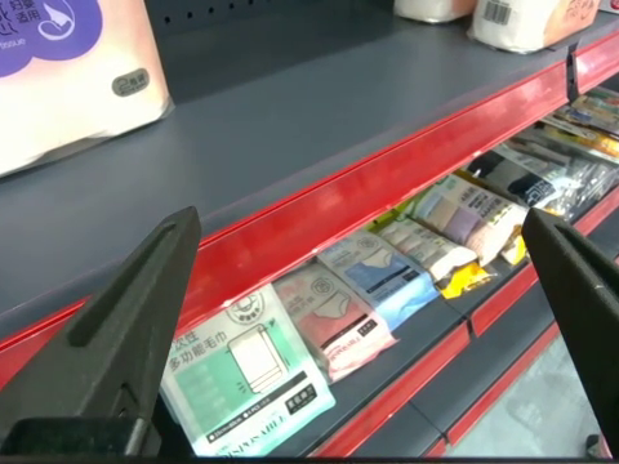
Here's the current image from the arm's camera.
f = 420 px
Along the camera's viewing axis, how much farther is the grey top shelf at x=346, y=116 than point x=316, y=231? 1.7 in
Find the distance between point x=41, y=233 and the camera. 9.0 in
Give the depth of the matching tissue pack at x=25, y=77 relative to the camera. 9.7 in
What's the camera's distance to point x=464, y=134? 12.5 in
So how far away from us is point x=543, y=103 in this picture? 14.6 in
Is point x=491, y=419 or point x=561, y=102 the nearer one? point x=561, y=102
